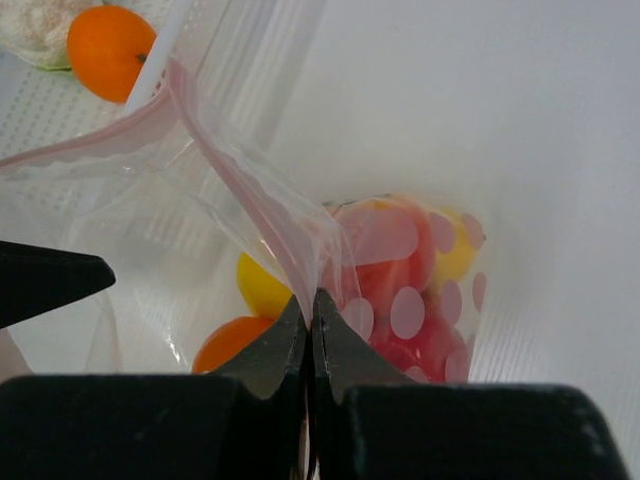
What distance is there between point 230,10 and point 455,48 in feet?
0.713

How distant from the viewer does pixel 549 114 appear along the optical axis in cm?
34.2

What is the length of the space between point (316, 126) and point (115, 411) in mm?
357

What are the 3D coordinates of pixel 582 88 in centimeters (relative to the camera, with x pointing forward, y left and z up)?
(34.1, -21.8, 12.6)

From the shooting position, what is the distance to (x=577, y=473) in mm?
29

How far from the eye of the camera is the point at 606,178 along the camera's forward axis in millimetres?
327

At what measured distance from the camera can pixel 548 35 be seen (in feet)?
1.158

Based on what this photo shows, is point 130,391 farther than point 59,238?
No

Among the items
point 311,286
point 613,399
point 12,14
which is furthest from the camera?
point 12,14

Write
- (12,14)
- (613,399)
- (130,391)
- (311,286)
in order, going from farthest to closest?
1. (12,14)
2. (613,399)
3. (311,286)
4. (130,391)

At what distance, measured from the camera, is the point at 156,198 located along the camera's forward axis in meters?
0.374

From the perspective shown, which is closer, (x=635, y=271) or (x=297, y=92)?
(x=635, y=271)

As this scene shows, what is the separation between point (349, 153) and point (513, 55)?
0.538 ft

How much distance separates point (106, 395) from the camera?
3.3 centimetres

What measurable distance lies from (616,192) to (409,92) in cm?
18.5

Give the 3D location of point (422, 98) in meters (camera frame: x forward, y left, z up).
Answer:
(0.360, -0.090, 0.123)

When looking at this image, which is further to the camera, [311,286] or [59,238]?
[59,238]

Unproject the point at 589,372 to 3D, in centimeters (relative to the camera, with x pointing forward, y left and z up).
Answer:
(30.7, -20.2, -9.9)

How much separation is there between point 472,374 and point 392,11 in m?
0.323

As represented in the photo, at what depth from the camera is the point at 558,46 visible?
1.149ft

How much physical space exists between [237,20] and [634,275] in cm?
40.8

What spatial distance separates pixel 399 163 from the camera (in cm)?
35.4

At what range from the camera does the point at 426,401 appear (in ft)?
0.107
